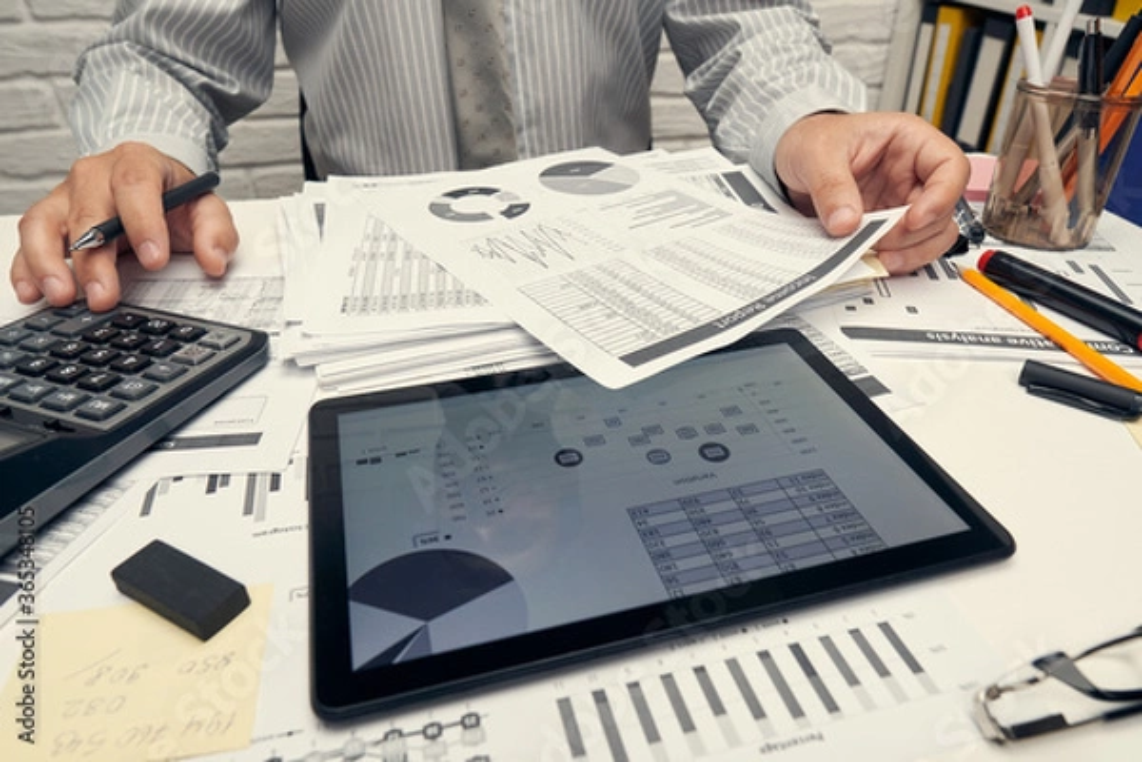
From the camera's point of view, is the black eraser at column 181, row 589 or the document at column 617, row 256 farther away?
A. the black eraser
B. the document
B
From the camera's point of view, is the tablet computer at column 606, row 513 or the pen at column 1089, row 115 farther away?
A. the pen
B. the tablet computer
A
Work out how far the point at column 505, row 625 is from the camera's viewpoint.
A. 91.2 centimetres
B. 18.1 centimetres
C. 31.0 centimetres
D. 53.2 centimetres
C
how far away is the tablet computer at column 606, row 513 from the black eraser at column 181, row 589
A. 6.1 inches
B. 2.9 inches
A
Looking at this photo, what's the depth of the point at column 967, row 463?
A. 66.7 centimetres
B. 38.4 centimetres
B
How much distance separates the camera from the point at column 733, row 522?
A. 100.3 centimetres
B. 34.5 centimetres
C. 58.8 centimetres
B
